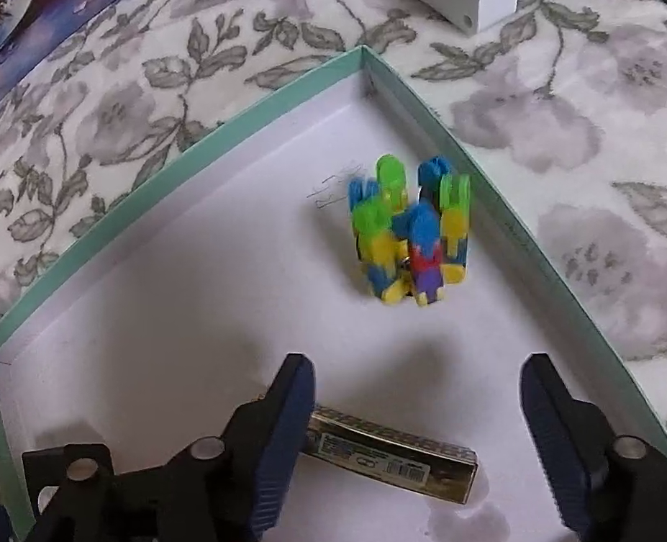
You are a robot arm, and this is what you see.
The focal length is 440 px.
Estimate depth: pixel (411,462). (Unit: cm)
13.3
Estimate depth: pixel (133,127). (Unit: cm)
25.1
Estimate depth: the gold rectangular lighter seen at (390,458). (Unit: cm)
13.5
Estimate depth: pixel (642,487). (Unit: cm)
5.5
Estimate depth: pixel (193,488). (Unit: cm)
7.0
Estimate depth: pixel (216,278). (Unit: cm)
19.8
